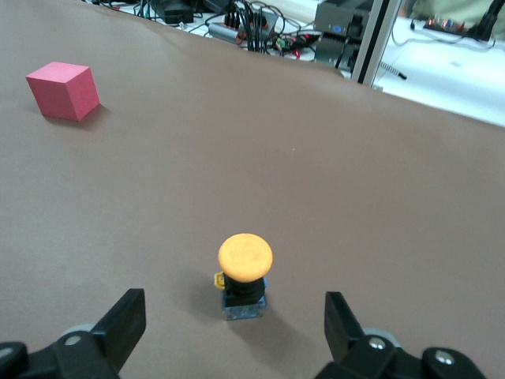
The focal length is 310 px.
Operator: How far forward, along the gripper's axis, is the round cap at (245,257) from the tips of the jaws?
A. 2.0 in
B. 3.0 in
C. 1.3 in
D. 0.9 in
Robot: A
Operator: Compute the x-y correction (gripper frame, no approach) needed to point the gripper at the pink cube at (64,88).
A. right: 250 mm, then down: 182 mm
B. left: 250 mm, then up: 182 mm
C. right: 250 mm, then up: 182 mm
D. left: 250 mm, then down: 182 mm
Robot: B
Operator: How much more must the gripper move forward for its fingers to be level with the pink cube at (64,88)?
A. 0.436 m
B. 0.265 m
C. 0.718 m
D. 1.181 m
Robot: B
